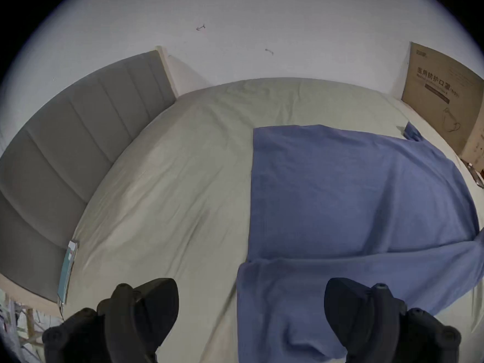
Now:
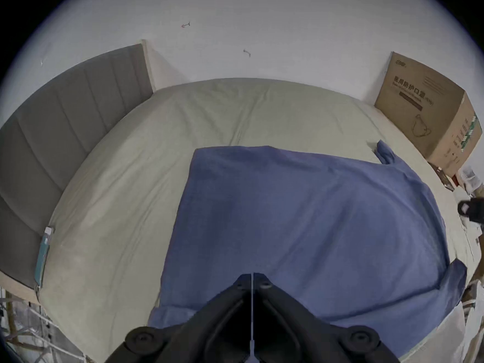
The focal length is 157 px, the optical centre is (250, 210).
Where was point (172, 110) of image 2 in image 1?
[202, 114]
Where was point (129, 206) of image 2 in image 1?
[169, 221]
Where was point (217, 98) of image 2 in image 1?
[249, 99]
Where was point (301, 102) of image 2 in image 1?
[336, 100]
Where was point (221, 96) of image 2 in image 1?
[252, 96]
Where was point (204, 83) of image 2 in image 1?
[229, 85]
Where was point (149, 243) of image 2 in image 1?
[200, 267]
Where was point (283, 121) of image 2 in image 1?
[327, 121]
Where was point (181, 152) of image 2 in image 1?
[224, 157]
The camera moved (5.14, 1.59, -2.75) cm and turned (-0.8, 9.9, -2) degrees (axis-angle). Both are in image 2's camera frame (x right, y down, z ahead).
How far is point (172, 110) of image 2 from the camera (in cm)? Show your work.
Match in image 1: (202, 114)
Lens distortion: too large to triangulate
Depth by eye ≈ 42.2 cm
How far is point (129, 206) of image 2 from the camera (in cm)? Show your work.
Match in image 1: (169, 221)
Lens distortion: too large to triangulate
Depth by eye ≈ 22.0 cm
